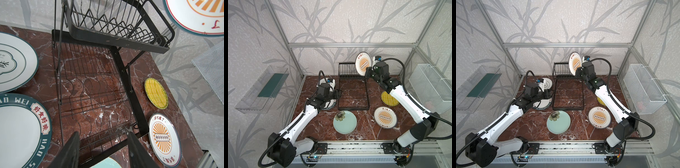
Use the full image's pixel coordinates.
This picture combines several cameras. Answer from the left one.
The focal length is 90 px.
which is deeper the spot at (112, 137) or the spot at (73, 130)
The spot at (112, 137)
Distance of the lettered-rim plate located at (4, 131) from the lens, in mm? Roughly is fine. Don't use digits.
Two hundred three millimetres
What's the depth of the spot at (198, 40) in this frame, in mm? Roughly is fine. Don't use digits.
Six hundred eight millimetres
Nearer to camera: the spot at (64, 83), or the spot at (212, 158)?
The spot at (64, 83)
Quick one: depth of the spot at (32, 137), in mm? Roughly is fine. Don't use digits.
Two hundred twenty-three millimetres
